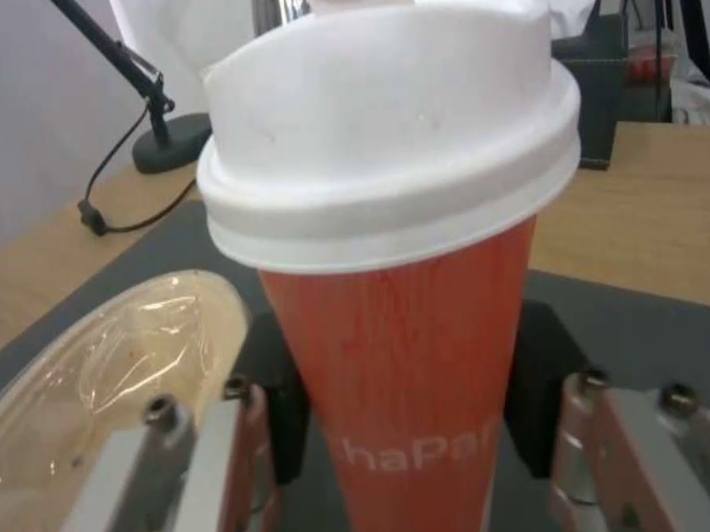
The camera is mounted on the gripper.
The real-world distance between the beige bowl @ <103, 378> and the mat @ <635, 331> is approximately 14.3 in.
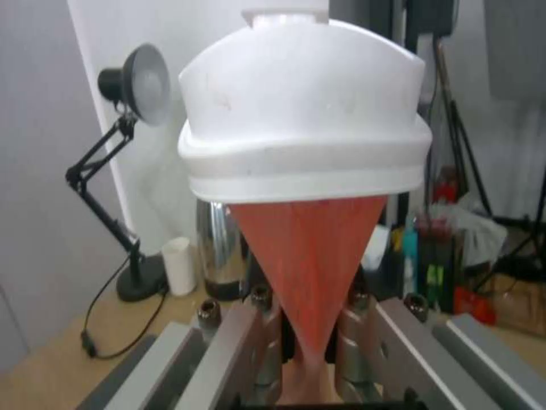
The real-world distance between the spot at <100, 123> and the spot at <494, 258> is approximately 77.9 in.
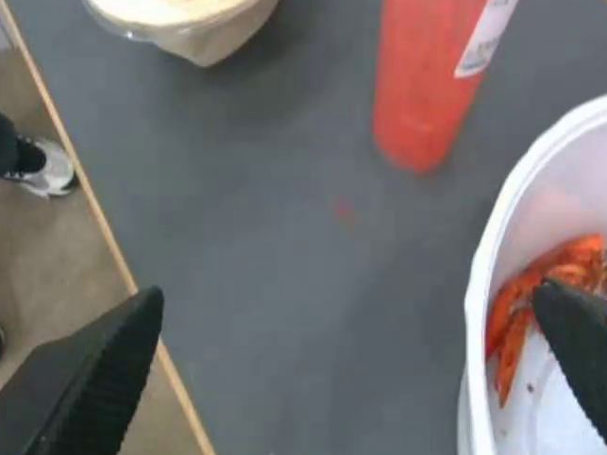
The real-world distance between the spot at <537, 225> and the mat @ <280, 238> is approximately 5.7 in.
